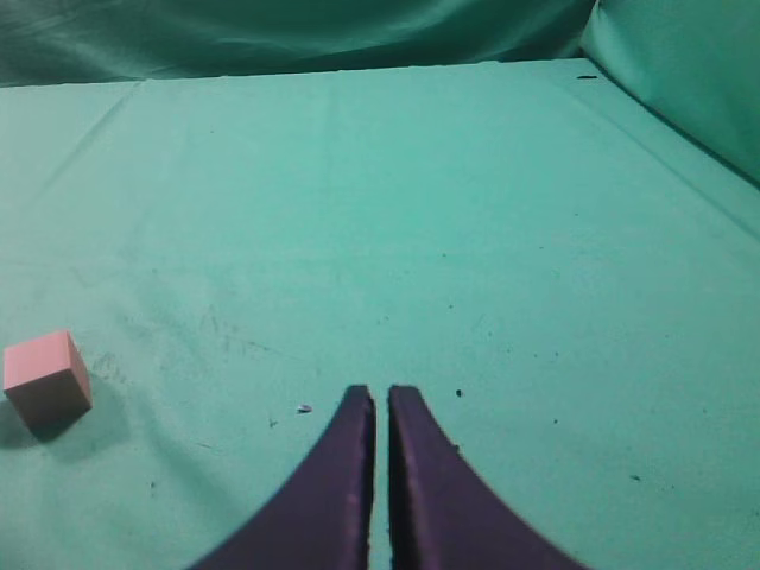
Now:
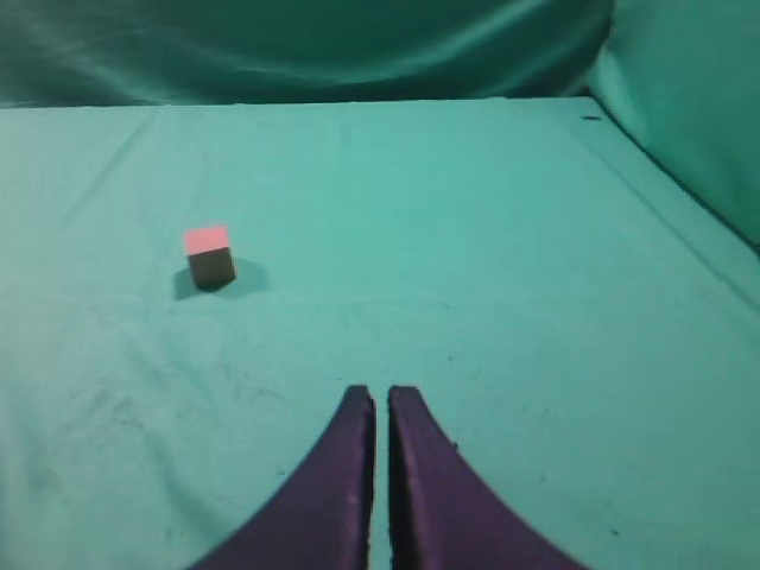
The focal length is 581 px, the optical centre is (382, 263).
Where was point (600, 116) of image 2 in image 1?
[596, 75]
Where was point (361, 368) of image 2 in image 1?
[356, 319]
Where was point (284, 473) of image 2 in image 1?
[277, 421]
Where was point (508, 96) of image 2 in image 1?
[501, 60]
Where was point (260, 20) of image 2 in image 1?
out of view
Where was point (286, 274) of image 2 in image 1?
[276, 232]
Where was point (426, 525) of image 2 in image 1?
on the gripper
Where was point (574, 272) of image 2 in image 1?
[577, 219]
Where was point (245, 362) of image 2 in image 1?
[233, 316]
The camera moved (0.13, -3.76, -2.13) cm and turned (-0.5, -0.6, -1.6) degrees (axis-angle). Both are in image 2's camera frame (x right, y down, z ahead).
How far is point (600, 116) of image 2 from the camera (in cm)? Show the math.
Same point in image 1: (596, 75)
Lens distortion: small
With the camera's turn undone = (596, 75) rotated by (0.5, 0.6, 1.6) degrees = (609, 75)
Parallax in y = 75 − 116 = -41 px
Pixels from centre = 75 − 263 = -188 px
Depth = (focal length × move down − pixels from centre × move ahead) / parallax = (581 × (-3.76) − (-188) × (-2.13)) / (-41) = (-2184.56 − 400.44) / (-41) = -2585 / (-41) = 63.0 cm
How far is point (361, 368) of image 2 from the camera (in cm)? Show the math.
Same point in image 1: (356, 319)
Lens distortion: small
With the camera's turn undone = (356, 319) rotated by (0.5, 0.6, 1.6) degrees = (361, 313)
Parallax in y = 313 − 368 = -55 px
Pixels from centre = 313 − 263 = 50 px
Depth = (focal length × move down − pixels from centre × move ahead) / parallax = (581 × (-3.76) − 50 × (-2.13)) / (-55) = (-2184.56 − (-106.5)) / (-55) = -2078.06 / (-55) = 37.8 cm
